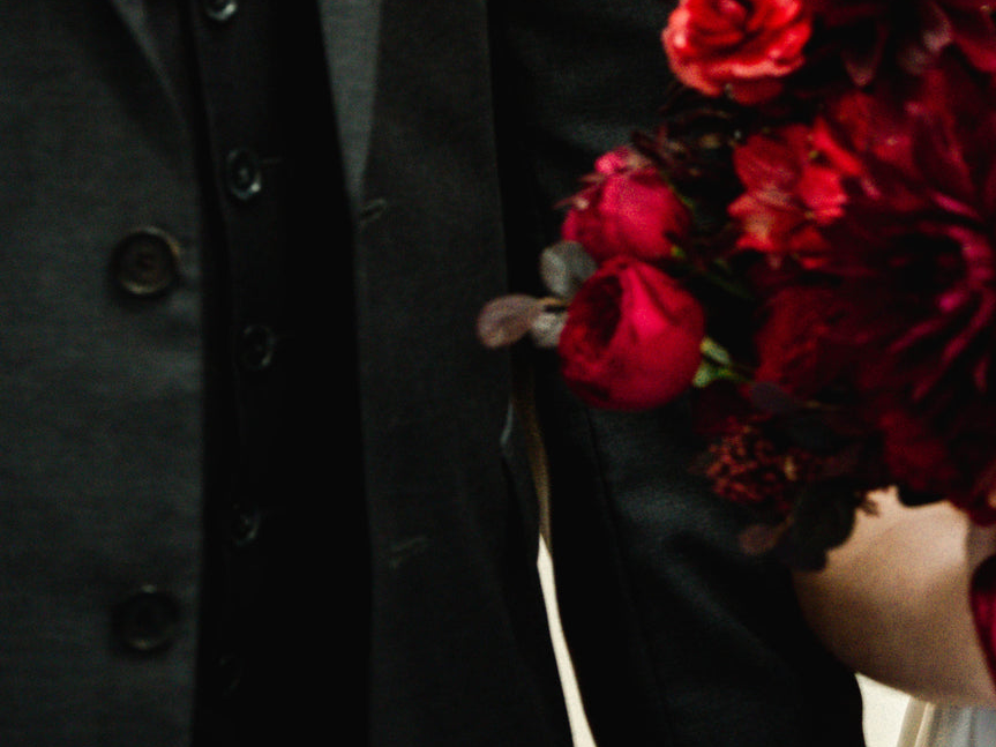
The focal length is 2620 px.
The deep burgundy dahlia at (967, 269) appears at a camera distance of 89.2 centimeters.
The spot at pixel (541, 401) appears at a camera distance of 123.8 centimeters.
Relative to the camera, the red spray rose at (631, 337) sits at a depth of 98.5 centimeters.
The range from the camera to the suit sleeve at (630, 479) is 121.1 centimeters.
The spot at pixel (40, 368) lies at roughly 102.8 centimeters from the camera.
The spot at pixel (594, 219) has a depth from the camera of 101.4 centimeters.
